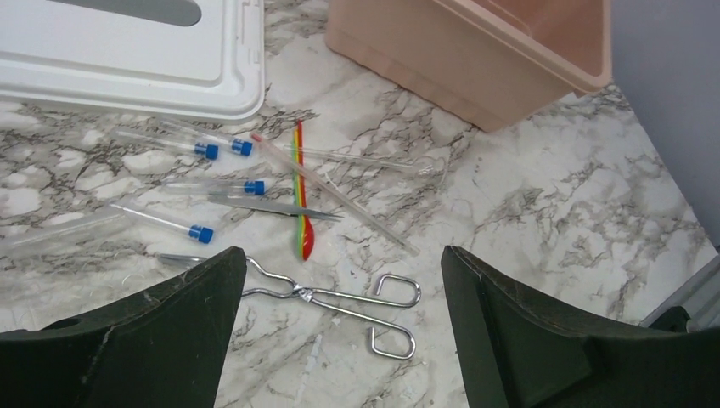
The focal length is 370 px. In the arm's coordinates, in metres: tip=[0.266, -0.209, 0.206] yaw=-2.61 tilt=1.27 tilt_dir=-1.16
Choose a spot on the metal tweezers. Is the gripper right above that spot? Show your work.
Metal tweezers: at (236, 201)
Going straight down, the gripper lands at: (273, 306)
Error right in the image ≈ -0.041 m
Error up in the image ≈ 0.089 m
Image right, in the arm's axes = (cos(yaw), sin(yaw)) = (cos(-2.61), sin(-2.61)) = (-0.862, -0.507)
Image up, in the arm's axes = (-sin(yaw), cos(yaw)) = (0.507, -0.862)
Move = error right * image right + error up * image up = -0.041 * (-0.862, -0.507) + 0.089 * (0.507, -0.862) = (0.080, -0.056) m
New position = tip + move = (0.266, -0.209) + (0.080, -0.056) = (0.346, -0.265) m
Length of the move = sqrt(0.080^2 + (-0.056)^2) = 0.098 m
Lined up (within 0.02 m)? 0.098 >= 0.02, so no
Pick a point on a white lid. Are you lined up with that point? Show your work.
White lid: at (86, 55)
Going straight down, the gripper lands at: (273, 306)
Error right in the image ≈ -0.178 m
Error up in the image ≈ 0.196 m
Image right, in the arm's axes = (cos(yaw), sin(yaw)) = (cos(-2.61), sin(-2.61)) = (-0.862, -0.507)
Image up, in the arm's axes = (-sin(yaw), cos(yaw)) = (0.507, -0.862)
Move = error right * image right + error up * image up = -0.178 * (-0.862, -0.507) + 0.196 * (0.507, -0.862) = (0.253, -0.079) m
New position = tip + move = (0.266, -0.209) + (0.253, -0.079) = (0.519, -0.288) m
Length of the move = sqrt(0.253^2 + (-0.079)^2) = 0.265 m
Lined up (within 0.02 m)? 0.265 >= 0.02, so no
